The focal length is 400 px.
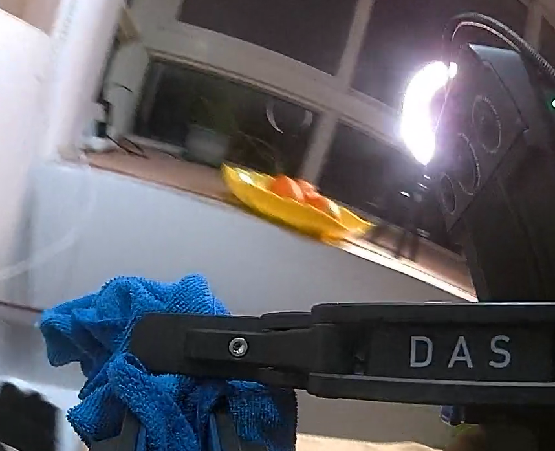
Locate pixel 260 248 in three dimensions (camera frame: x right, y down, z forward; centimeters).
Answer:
(-2.9, 4.0, 68.0)

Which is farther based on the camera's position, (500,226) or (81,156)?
(81,156)

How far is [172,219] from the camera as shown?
0.637 m

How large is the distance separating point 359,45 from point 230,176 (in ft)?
3.336

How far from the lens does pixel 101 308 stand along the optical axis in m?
0.115

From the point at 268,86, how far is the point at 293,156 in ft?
0.888

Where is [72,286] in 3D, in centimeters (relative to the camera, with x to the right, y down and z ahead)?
(-35.3, 9.9, 61.8)

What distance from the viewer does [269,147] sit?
4.412 feet

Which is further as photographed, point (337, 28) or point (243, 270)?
point (337, 28)

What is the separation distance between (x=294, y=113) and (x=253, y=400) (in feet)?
4.577

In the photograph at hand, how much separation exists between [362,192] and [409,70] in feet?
1.778

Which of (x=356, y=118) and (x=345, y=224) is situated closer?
(x=345, y=224)

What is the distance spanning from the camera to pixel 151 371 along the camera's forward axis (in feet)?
0.318

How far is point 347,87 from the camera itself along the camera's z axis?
4.666 feet

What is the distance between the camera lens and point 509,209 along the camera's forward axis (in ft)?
0.309

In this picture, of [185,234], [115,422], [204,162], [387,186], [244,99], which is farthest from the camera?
[387,186]

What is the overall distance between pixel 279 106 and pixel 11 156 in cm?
107.0

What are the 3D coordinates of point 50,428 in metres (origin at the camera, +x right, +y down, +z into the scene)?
(-0.219, 0.196, 0.307)

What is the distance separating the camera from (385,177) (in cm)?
156.0

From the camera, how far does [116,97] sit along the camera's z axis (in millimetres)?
1180

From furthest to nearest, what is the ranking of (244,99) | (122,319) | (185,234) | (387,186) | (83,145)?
(387,186), (244,99), (83,145), (185,234), (122,319)

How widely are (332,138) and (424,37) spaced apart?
2.042ft

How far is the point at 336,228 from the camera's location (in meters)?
0.699
